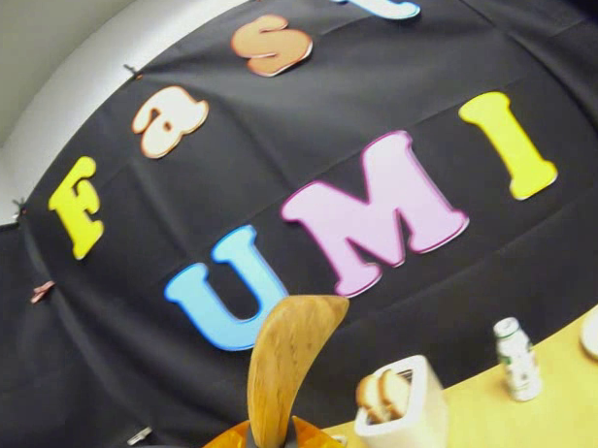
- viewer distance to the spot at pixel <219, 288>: 78.6 cm
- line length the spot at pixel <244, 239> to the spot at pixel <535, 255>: 74.2 cm
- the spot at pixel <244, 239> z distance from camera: 77.8 cm
